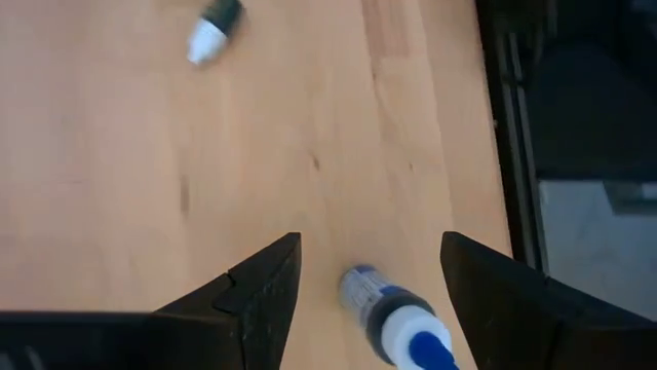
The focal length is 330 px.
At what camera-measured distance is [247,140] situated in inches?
9.36

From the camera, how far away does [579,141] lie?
312 mm

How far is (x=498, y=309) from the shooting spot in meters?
0.073

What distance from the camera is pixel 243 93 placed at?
0.240 meters

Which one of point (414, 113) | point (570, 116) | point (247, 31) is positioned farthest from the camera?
point (570, 116)

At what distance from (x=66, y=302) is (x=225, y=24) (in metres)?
0.205

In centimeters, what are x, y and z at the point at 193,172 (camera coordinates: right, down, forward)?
(-9.5, -1.1, 22.7)

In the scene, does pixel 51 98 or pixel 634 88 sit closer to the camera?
pixel 51 98

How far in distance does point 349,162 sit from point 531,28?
21.7cm

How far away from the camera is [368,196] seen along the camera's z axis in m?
0.256

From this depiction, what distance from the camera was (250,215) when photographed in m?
0.235

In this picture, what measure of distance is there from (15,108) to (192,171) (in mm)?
110

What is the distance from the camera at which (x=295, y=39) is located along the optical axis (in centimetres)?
25.2

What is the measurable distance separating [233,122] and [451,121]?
176 mm

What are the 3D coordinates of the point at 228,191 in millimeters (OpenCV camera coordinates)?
(-72, 2, 232)

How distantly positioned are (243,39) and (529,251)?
28.7 centimetres

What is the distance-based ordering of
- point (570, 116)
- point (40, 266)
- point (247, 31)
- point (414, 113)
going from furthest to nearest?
1. point (570, 116)
2. point (414, 113)
3. point (247, 31)
4. point (40, 266)

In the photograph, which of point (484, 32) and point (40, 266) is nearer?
point (40, 266)

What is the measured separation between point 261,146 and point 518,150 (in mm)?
220

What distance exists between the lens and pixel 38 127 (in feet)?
0.680

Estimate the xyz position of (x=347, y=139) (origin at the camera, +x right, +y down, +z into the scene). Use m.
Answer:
(0.012, -0.038, 0.256)

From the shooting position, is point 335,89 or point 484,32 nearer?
point 335,89

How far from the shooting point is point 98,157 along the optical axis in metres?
0.214
